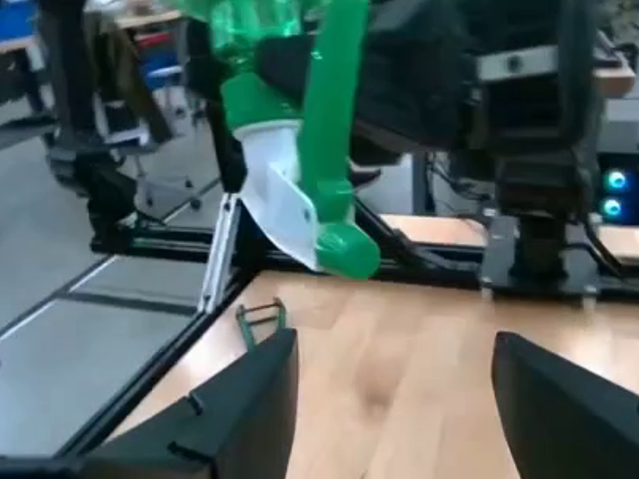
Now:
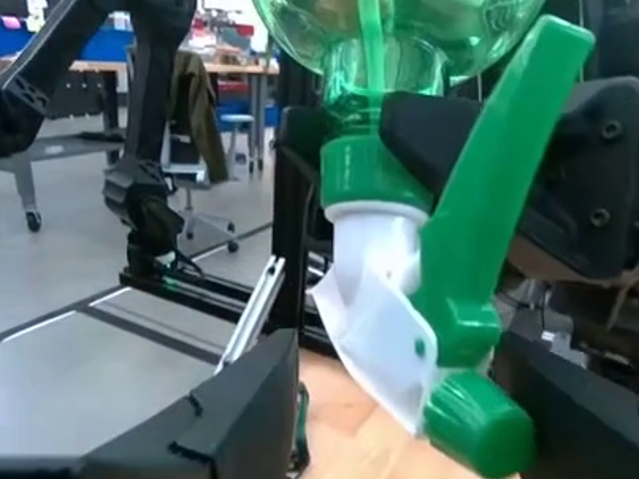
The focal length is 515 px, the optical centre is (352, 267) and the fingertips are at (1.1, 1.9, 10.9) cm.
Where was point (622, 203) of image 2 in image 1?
[446, 89]
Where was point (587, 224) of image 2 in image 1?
[425, 108]
